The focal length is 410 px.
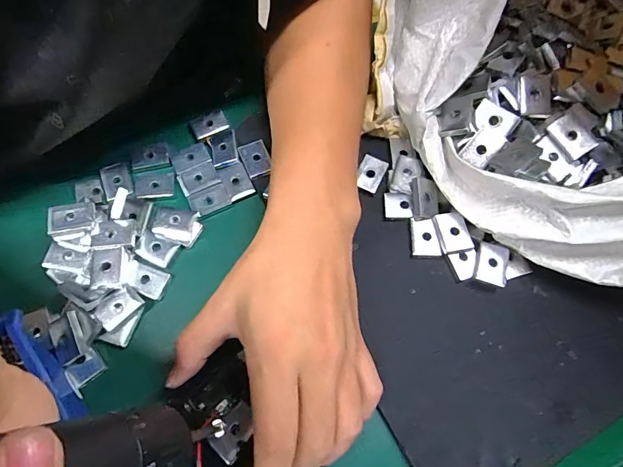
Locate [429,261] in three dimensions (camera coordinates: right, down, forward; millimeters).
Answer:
(81, 19, 280)

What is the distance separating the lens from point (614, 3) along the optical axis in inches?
12.51

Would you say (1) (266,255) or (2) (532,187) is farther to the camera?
(2) (532,187)

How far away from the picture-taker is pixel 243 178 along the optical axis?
0.996 ft

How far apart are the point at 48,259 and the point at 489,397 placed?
0.295 m

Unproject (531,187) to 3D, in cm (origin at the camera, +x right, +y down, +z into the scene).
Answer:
(13.6, -2.8, 25.2)

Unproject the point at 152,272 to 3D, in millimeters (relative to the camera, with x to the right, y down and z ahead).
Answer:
(-108, 26, 277)

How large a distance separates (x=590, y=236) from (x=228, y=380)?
235mm

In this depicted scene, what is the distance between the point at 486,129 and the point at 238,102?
18.7cm

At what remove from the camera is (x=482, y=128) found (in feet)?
0.904

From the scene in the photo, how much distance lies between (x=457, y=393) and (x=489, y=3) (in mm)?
239

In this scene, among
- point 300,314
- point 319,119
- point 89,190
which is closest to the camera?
point 300,314

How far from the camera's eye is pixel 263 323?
0.666 ft

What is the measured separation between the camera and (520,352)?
0.843ft

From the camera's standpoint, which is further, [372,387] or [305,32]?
[305,32]

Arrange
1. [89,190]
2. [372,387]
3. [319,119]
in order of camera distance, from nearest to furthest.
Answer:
[372,387] < [319,119] < [89,190]

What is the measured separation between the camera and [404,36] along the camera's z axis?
1.003ft

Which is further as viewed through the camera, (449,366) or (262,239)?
(449,366)

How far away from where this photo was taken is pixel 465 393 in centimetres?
24.9

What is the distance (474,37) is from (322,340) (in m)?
0.210

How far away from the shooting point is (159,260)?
0.280m

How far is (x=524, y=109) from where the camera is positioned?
271 mm

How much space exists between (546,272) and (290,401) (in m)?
0.188
